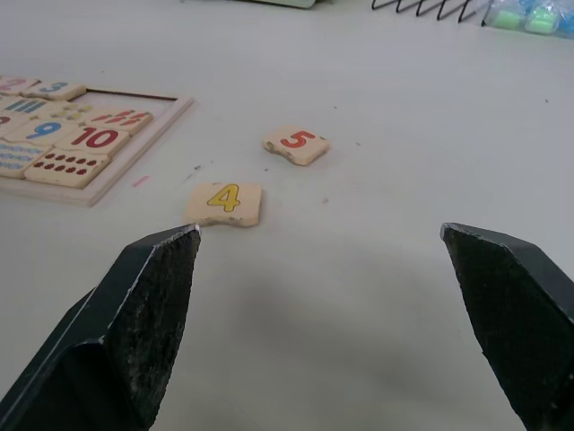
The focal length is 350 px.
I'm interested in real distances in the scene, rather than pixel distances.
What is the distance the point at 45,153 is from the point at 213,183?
0.101 meters

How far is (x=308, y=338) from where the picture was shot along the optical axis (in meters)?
0.118

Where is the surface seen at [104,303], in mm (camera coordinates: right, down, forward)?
(-32, 16, 60)

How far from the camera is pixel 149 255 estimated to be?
0.070m

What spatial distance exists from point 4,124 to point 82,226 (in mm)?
124

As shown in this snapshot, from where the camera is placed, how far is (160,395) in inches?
2.86

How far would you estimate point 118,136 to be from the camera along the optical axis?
0.692 ft

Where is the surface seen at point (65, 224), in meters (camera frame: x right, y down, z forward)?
(-0.103, 0.005, 0.159)

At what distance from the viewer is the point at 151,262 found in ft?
0.228

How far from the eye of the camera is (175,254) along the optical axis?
0.083 metres

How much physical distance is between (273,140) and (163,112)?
87 millimetres

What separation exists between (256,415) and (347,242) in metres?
0.080

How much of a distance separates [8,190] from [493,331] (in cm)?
21.6

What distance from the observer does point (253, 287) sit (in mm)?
134

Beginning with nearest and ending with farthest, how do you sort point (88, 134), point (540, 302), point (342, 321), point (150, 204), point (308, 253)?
point (540, 302)
point (342, 321)
point (308, 253)
point (150, 204)
point (88, 134)

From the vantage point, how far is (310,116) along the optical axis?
9.53 inches

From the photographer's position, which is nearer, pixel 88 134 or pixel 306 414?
pixel 306 414

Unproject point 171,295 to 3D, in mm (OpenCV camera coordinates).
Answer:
(-27, 19, 80)

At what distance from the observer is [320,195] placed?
17.9 centimetres

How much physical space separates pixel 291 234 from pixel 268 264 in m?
0.020

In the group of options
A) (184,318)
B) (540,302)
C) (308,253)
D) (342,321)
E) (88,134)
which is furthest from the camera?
(88,134)

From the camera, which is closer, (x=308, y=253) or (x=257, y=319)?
(x=257, y=319)

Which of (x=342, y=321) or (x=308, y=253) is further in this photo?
(x=308, y=253)
